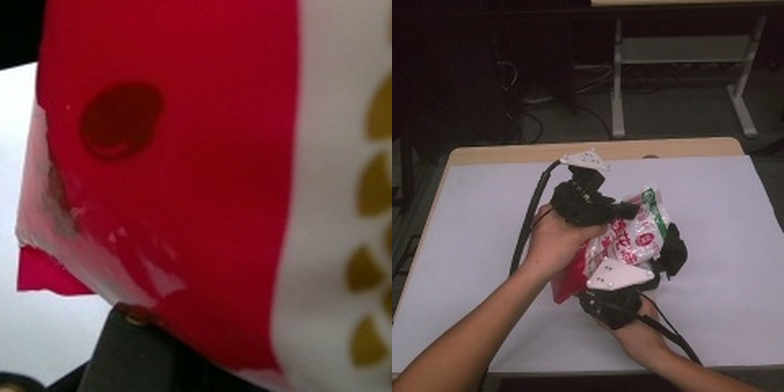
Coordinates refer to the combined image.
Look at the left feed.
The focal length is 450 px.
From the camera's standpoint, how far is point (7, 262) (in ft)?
0.691

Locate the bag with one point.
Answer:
[206,167]

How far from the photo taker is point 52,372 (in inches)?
6.62

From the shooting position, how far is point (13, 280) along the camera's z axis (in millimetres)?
202

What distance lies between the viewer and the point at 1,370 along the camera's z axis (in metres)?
0.168
